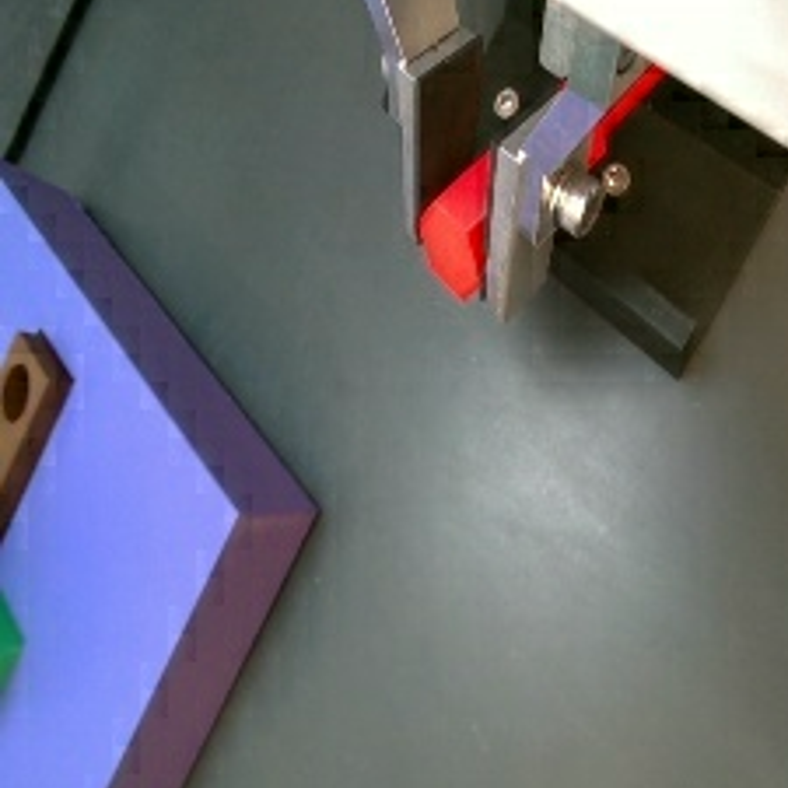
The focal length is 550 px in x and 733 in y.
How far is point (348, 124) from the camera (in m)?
0.26
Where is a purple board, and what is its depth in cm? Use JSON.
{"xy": [155, 537], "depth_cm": 20.5}
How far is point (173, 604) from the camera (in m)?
0.20
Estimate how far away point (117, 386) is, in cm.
22.2
